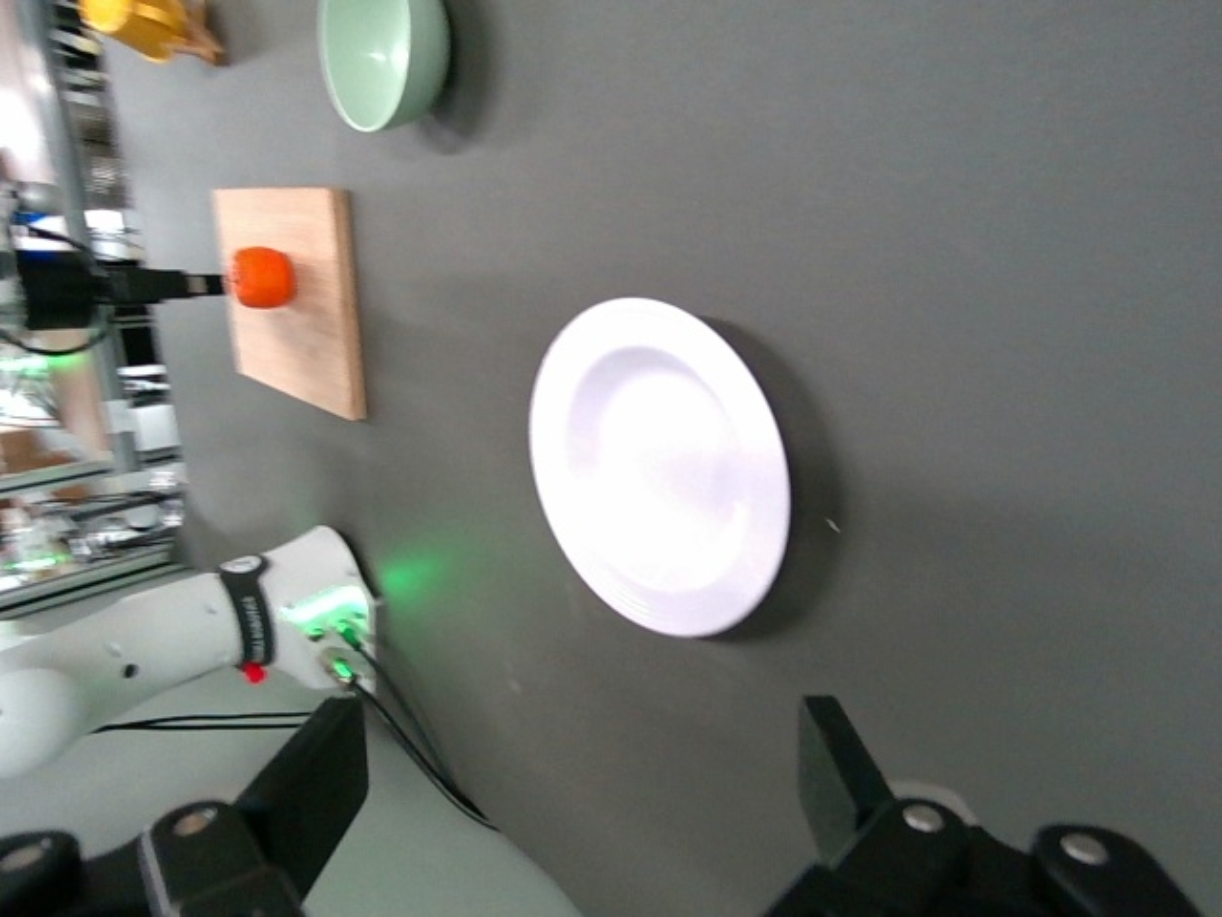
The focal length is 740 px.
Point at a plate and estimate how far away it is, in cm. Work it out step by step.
Location: (655, 438)
Endpoints: (605, 304), (714, 633)
Apparent size = sqrt((714 - 605)**2 + (633 - 304)**2) = 347 px
True size ~ 21.5 cm
Distance = focal length * true size / apparent size = 740 * 21.5 / 347 = 45.9 cm
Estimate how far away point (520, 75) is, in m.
0.522
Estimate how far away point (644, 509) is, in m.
0.511
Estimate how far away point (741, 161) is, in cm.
41.3
